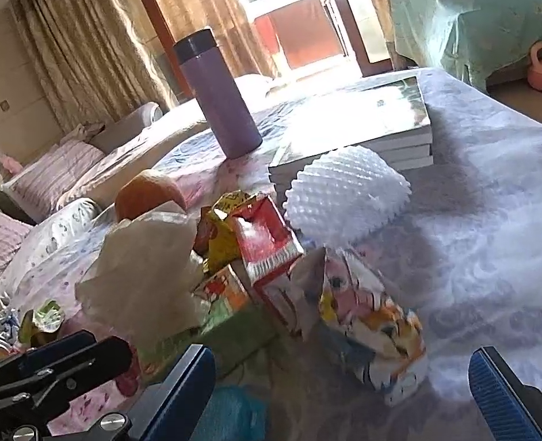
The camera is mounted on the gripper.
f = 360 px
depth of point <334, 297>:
0.13 m.
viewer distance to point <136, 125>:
2.05 m.
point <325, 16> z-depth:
2.82 m.
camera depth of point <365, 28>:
2.01 m.
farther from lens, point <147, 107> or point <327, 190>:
Point <147, 107>.
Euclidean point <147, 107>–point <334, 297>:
2.25 m.
